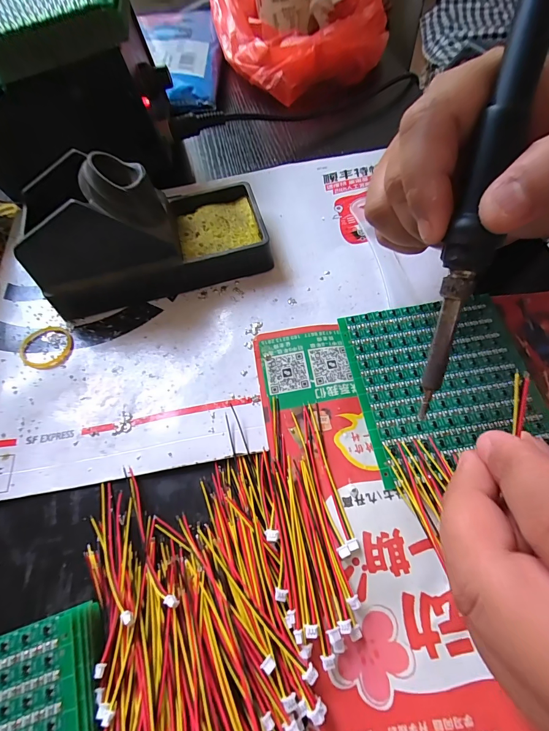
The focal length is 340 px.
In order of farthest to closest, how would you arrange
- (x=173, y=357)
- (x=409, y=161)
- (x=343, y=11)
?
(x=343, y=11) > (x=173, y=357) > (x=409, y=161)

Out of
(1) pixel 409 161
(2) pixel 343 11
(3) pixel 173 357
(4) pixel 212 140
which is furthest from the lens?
(2) pixel 343 11

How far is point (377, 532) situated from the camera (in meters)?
0.157

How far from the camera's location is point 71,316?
0.235 m

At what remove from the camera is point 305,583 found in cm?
14.9

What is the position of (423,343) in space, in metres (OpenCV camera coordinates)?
(0.087, -0.013, 0.199)

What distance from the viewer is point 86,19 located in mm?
205

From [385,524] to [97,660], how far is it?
0.436ft

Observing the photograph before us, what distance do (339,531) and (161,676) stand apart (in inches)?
3.59

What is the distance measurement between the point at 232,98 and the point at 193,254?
250mm

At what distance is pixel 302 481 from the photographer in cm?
16.8

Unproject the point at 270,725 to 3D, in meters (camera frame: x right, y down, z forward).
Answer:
(-0.001, 0.129, 0.123)

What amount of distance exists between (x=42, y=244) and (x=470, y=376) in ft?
0.832

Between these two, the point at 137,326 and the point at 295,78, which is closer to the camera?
the point at 137,326

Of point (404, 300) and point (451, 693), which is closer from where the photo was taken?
point (451, 693)

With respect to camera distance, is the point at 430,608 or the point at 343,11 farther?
the point at 343,11

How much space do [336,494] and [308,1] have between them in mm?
491

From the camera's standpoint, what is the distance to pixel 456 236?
0.135 m

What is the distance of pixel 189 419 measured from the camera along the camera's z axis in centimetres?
19.4

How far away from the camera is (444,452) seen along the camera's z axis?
17.2 centimetres

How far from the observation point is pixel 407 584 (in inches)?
5.85

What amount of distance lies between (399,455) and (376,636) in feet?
0.252

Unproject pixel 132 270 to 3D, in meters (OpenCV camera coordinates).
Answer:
(-0.093, -0.062, 0.223)
